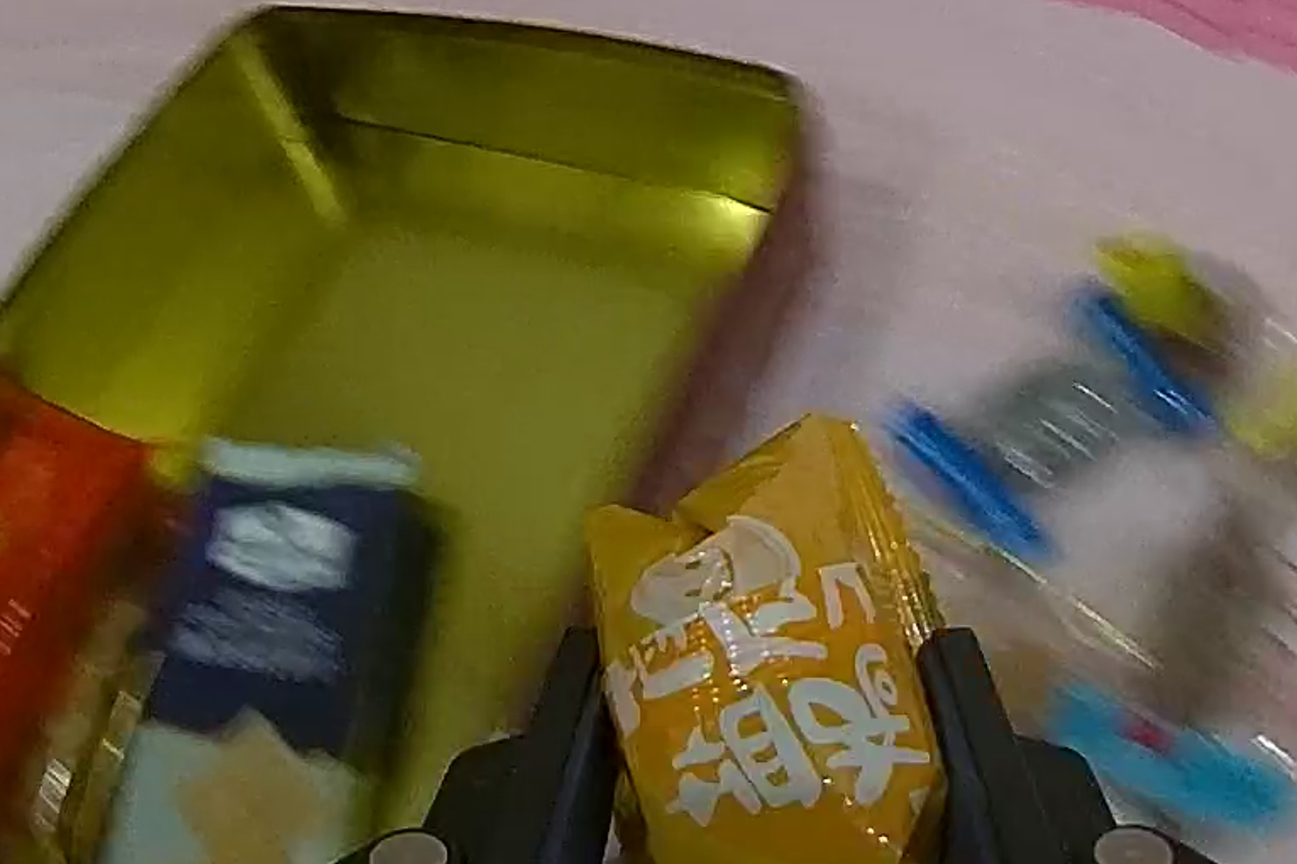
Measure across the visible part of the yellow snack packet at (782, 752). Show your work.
True span ≈ 3.0 cm
Opposite edges: (626, 771), (932, 735)
Span in pixels = √((932 − 626)² + (771 − 735)²) = 308 px
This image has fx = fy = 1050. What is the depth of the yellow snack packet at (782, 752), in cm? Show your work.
Distance = focal length × true span ÷ span in pixels = 1050 × 3.0 ÷ 308 = 10.2 cm
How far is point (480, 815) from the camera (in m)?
0.085
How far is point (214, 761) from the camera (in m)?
0.176
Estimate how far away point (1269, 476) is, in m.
0.204
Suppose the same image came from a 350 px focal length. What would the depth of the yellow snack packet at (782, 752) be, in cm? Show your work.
Distance = focal length × true span ÷ span in pixels = 350 × 3.0 ÷ 308 = 3.4 cm
